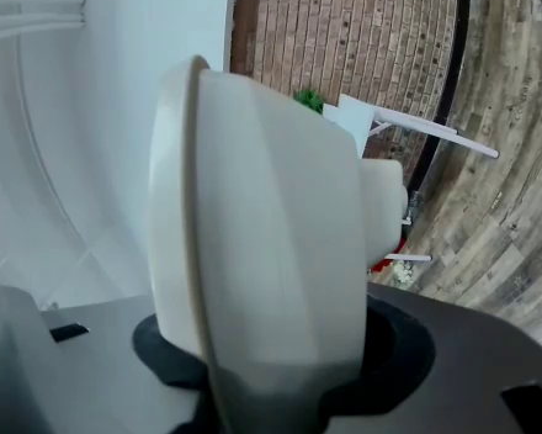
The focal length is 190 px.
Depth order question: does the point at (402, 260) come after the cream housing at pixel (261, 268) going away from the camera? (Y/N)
Y
